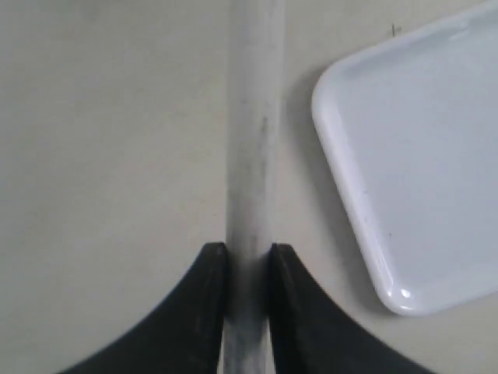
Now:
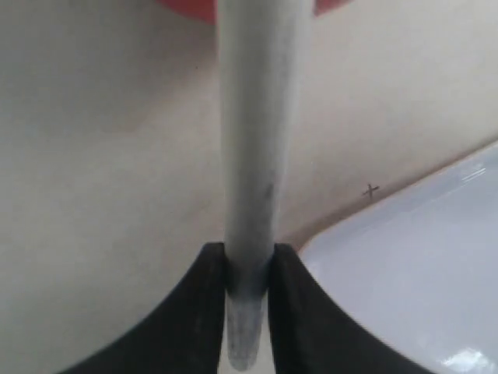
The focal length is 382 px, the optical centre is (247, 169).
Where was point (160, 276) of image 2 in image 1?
[205, 86]
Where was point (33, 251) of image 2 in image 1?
[107, 45]
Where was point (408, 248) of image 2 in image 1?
[428, 88]
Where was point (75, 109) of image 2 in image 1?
out of view
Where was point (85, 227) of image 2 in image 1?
[150, 29]
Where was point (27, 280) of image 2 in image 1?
[100, 71]
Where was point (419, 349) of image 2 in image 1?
[428, 193]
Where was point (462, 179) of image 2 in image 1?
[485, 23]
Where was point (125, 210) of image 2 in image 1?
[183, 18]
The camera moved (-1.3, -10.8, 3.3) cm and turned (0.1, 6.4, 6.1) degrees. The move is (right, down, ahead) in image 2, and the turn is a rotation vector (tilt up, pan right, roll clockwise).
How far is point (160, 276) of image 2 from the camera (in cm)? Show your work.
Same point in image 1: (205, 86)
Lens distortion: small
With the camera's turn undone = (205, 86) rotated by (-0.1, -6.4, -6.1) degrees = (152, 92)
Disparity in y = 92 − 276 = -184 px
Pixels from centre = 92 − 169 = -77 px
Depth = (focal length × move down − pixels from centre × move ahead) / disparity = (382 × (-10.8) − (-77) × 3.3) / (-184) = (-4125.6 − (-254.1)) / (-184) = -3871.5 / (-184) = 21.0 cm
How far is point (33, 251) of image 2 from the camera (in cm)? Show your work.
Same point in image 1: (107, 45)
Lens distortion: small
With the camera's turn undone = (107, 45) rotated by (-0.1, -6.4, -6.1) degrees = (43, 58)
Disparity in y = 58 − 251 = -193 px
Pixels from centre = 58 − 169 = -111 px
Depth = (focal length × move down − pixels from centre × move ahead) / disparity = (382 × (-10.8) − (-111) × 3.3) / (-193) = (-4125.6 − (-366.3)) / (-193) = -3759.3 / (-193) = 19.5 cm
